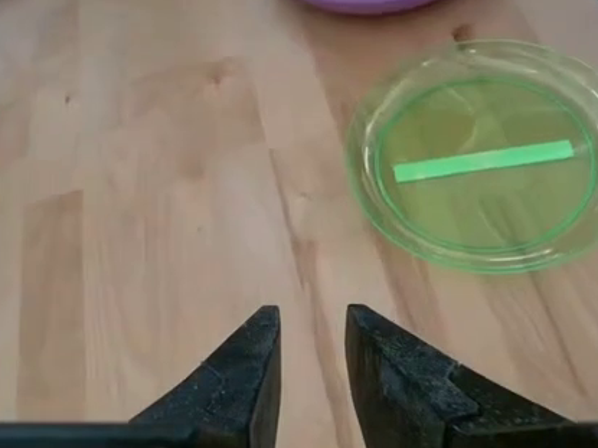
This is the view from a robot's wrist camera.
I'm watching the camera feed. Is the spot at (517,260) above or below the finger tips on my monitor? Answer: Above.
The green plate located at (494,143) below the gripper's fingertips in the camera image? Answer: No.
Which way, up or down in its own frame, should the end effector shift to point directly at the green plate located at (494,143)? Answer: Up.
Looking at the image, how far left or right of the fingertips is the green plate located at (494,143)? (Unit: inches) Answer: Right by 4.8 inches.
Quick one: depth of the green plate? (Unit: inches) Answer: 10.8 inches.
